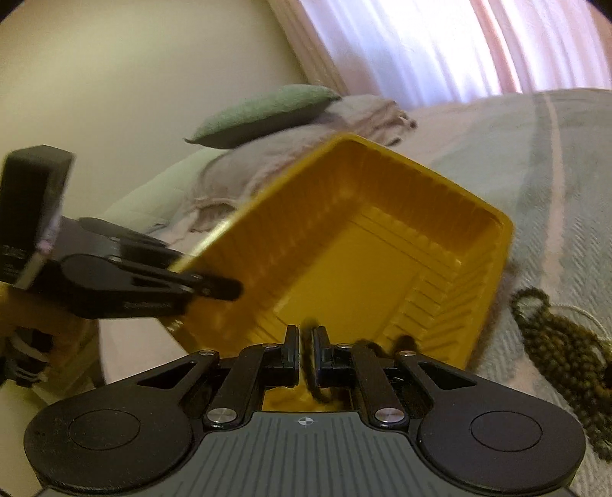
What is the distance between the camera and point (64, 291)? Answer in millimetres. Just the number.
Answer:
108
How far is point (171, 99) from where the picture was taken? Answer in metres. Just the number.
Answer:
1.45
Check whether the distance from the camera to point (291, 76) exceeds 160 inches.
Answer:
No.
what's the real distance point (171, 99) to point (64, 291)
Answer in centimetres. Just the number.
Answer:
186
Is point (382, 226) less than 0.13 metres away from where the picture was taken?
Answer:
No.
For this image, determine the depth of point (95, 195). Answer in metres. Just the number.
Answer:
1.27
